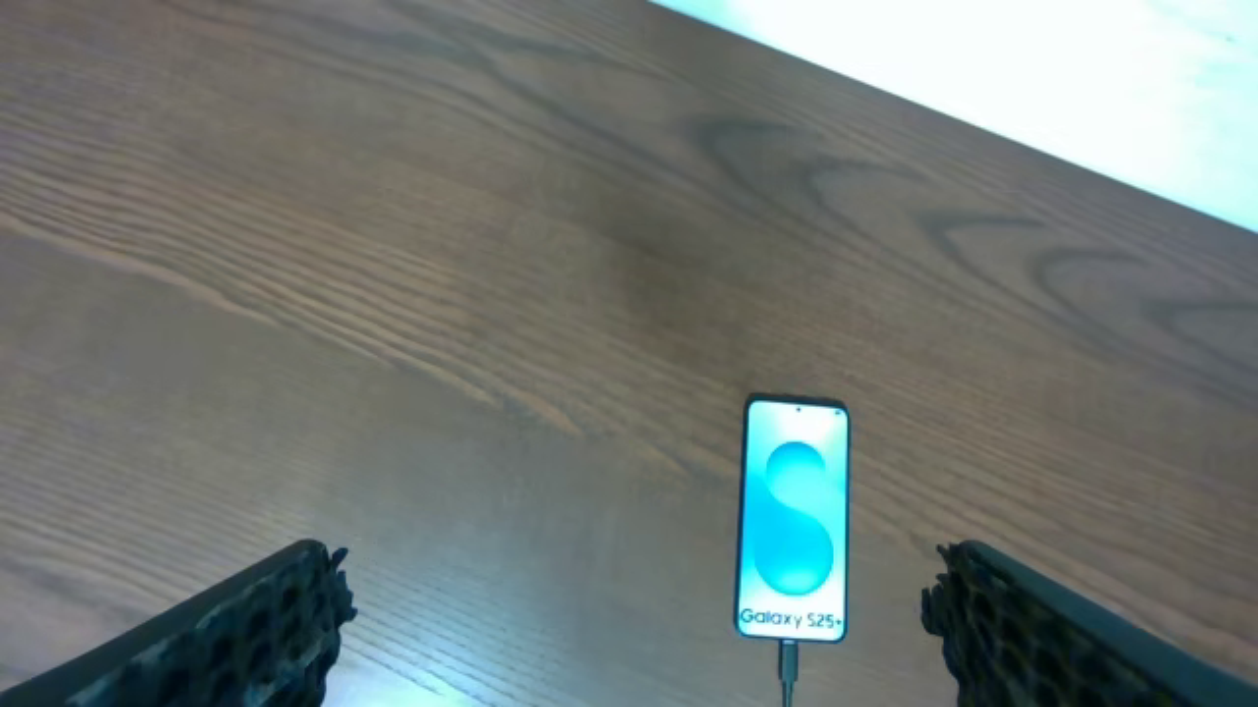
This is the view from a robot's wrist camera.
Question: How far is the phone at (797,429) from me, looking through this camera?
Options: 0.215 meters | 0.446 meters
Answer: 0.446 meters

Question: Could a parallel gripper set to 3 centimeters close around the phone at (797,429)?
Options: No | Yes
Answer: No

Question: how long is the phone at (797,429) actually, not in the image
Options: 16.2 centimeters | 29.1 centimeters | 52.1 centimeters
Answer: 16.2 centimeters

